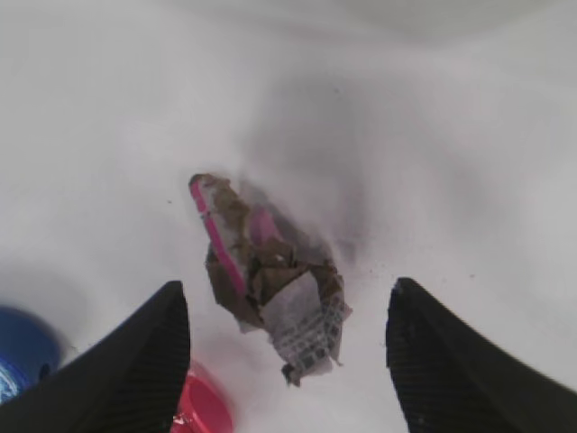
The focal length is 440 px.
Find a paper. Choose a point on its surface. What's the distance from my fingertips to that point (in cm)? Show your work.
Where the fingertips would meet: at (285, 292), depth ≈ 12.1 cm
Paper: at (270, 280), depth ≈ 11.8 cm
Forward = object depth - fingertip depth = 11.8 - 12.1 = -0.3 cm
Right of the fingertips ≈ -0.4 cm
Down from the fingertips ≈ -0.4 cm
Straight-line distance = √(forward² + right² + down²) = √((-0.3)² + (-0.4)² + (-0.4)²) = 0.6 cm
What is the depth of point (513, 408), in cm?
6.4
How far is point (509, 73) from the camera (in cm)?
12.4
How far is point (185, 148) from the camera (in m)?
0.127
